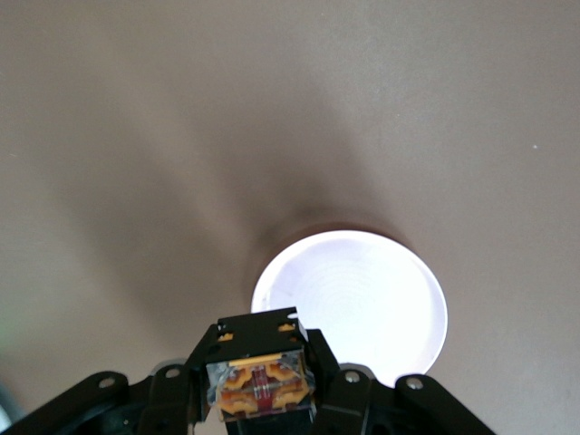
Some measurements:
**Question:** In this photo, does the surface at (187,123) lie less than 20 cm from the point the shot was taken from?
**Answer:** nope

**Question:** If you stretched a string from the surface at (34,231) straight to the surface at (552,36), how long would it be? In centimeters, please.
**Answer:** 50.6 cm

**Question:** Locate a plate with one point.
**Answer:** (372,303)

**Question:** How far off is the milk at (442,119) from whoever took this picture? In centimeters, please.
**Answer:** no milk in this image

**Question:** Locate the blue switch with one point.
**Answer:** not found

